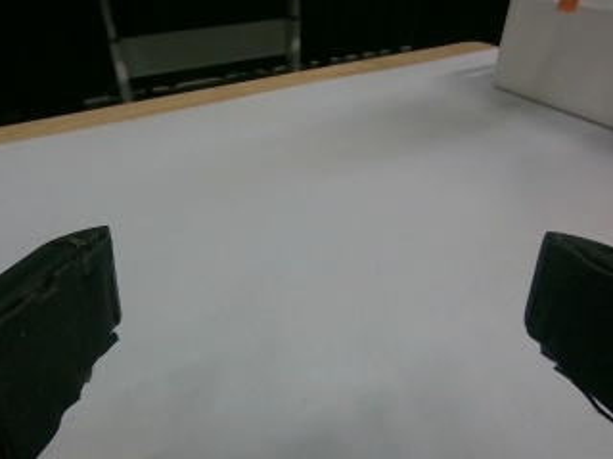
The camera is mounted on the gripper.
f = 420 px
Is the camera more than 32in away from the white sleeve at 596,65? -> no
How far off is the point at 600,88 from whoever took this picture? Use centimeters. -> about 39.3cm
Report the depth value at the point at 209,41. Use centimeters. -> about 167.4cm
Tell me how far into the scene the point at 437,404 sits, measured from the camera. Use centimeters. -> about 17.7cm
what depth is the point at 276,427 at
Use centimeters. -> about 16.6cm
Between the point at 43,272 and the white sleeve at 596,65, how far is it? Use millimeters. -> about 472mm
